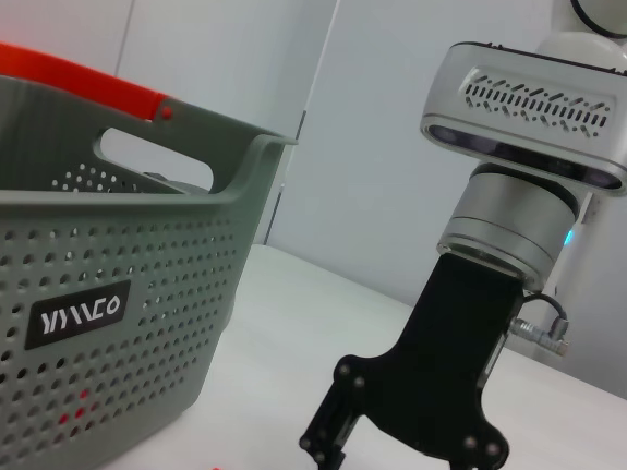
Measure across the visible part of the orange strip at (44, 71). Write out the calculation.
Real size ~ 2.2 cm
Edges: (41, 83), (48, 56)
Size in the image = sqrt((48 - 41)**2 + (83 - 56)**2) = 28 px
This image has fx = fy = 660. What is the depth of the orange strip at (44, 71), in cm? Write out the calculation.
Distance from the camera = focal length * real size / size in the image = 660 * 2.2 / 28 = 51.9 cm
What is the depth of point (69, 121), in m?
0.53
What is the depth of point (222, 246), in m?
0.39
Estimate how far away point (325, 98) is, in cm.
95.6
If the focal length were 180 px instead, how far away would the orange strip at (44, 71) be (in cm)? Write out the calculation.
Distance from the camera = focal length * real size / size in the image = 180 * 2.2 / 28 = 14.1 cm
